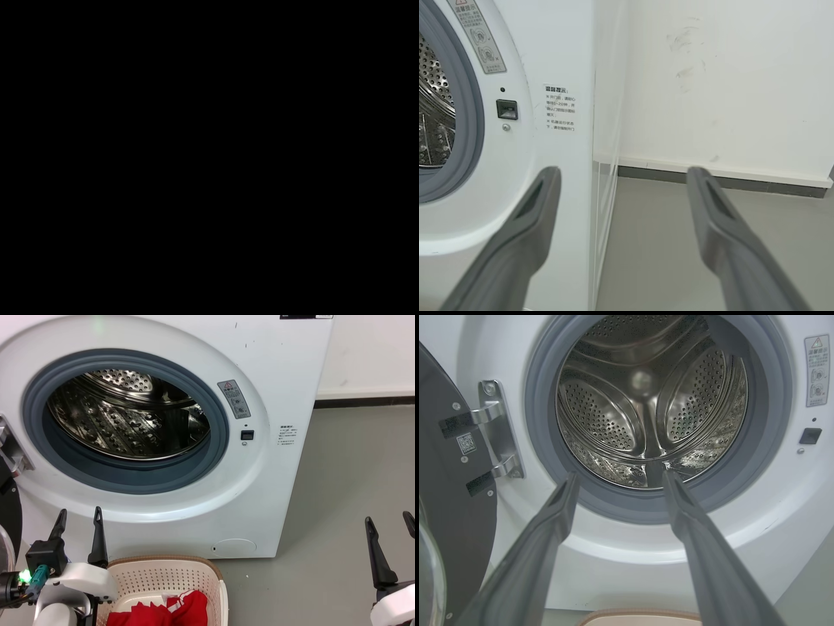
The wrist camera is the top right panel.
farther object (point <818, 52> | point <626, 179>) = point <626, 179>
point <764, 146>-point <560, 157> closer to camera = point <560, 157>
camera-nearest of point <780, 138> and point <747, 267> = point <747, 267>
depth of point <574, 92> = 0.32 m
3D distance between point <747, 267> and point <574, 92> = 0.27 m
